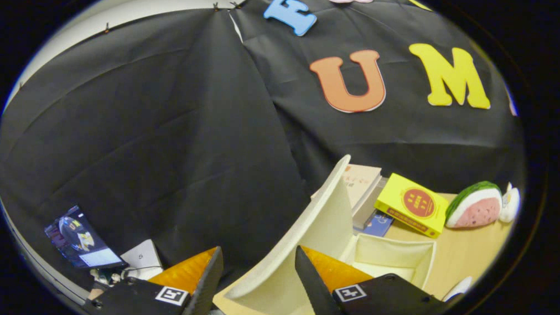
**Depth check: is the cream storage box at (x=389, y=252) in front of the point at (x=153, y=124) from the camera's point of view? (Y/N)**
Y

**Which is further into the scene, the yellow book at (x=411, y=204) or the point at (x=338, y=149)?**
point at (x=338, y=149)

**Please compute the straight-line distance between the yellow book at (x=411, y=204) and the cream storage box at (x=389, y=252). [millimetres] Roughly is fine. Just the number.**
229

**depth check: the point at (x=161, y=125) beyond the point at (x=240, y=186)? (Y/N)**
N

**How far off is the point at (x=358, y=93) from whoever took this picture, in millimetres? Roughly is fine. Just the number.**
698

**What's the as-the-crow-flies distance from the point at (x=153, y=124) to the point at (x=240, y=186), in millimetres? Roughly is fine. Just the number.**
520

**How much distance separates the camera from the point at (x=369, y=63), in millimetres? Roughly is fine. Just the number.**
596

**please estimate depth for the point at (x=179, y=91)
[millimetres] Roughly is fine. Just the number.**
624

